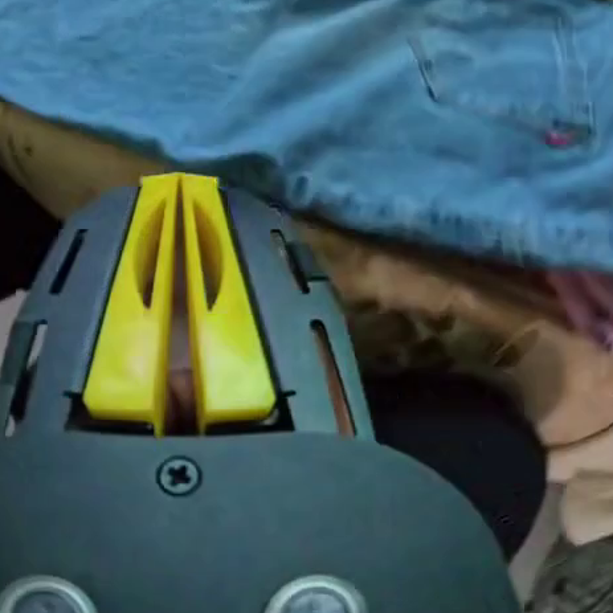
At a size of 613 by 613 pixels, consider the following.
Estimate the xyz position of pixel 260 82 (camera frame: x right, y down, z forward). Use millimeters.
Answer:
(-37, -219, 322)

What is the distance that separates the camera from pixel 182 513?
50 millimetres

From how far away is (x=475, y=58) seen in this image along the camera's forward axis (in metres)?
0.33

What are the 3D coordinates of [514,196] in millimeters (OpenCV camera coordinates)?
(179, -78, 287)

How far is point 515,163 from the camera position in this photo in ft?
1.01

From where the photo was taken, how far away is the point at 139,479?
5.0cm

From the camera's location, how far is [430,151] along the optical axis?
0.30 m

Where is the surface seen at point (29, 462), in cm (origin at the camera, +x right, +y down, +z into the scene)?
(-4.0, 2.8, 4.6)

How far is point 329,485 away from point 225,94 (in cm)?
36.5

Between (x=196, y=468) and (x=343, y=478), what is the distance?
23mm

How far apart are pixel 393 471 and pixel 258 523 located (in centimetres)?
2.3

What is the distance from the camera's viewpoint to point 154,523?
47 mm

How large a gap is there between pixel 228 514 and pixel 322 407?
0.089 feet

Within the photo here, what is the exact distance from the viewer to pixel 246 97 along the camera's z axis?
0.32 meters

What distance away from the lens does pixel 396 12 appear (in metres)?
0.34

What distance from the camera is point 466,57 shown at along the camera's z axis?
0.33 meters

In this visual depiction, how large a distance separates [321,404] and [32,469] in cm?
5.1
